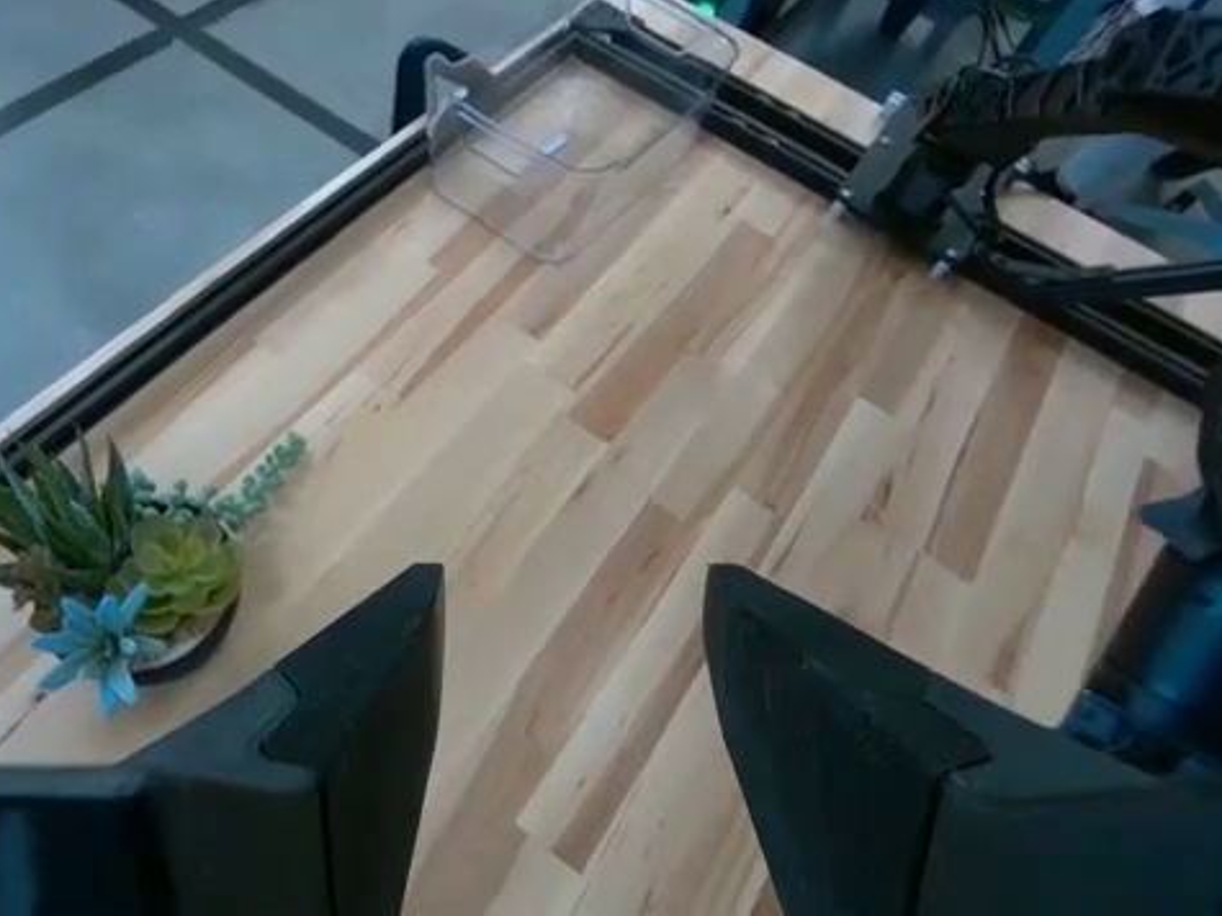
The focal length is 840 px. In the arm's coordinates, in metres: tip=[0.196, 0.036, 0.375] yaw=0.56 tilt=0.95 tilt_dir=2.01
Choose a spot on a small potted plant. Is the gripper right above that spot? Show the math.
Small potted plant: at (124, 569)
Going straight down, the gripper lands at: (410, 910)
Error right in the image: about -0.157 m
Error up in the image: about 0.140 m
Image right, in the arm's axes = (cos(yaw), sin(yaw)) = (cos(0.56), sin(0.56)) = (0.847, 0.531)
Image up, in the arm's axes = (-sin(yaw), cos(yaw)) = (-0.531, 0.847)
Move = error right * image right + error up * image up = -0.157 * (0.847, 0.531) + 0.140 * (-0.531, 0.847) = (-0.207, 0.035) m
New position = tip + move = (0.196, 0.036) + (-0.207, 0.035) = (-0.011, 0.071) m
Distance to move = sqrt((-0.207)^2 + 0.035^2) = 0.210 m
Lined up (within 0.02 m)? 0.210 >= 0.02, so no
